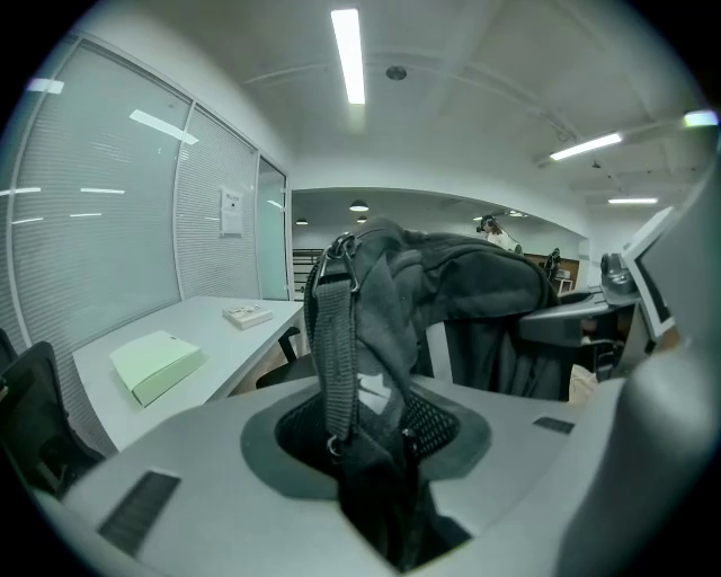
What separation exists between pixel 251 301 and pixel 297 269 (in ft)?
8.14

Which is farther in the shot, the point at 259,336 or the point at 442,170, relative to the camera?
the point at 442,170

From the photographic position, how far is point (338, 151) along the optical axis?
2.41 meters

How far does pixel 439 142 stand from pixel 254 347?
146.86 inches

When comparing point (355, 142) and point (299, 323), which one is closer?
point (299, 323)

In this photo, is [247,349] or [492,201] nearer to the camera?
[247,349]

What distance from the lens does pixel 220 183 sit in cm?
115.2

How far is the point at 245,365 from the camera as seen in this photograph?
1.461 feet

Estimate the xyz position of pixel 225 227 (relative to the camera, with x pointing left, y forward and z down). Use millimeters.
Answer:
(1309, 1336, -608)

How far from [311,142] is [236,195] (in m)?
1.92

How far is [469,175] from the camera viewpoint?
94.98 inches

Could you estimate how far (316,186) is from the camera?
2589 mm

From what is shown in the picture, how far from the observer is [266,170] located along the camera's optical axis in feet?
6.31

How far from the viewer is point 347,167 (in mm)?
2490

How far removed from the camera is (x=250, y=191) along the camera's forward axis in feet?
5.30

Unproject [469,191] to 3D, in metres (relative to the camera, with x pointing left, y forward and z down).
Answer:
(-1.955, 2.502, -1.782)

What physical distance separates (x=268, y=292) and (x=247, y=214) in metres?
1.23

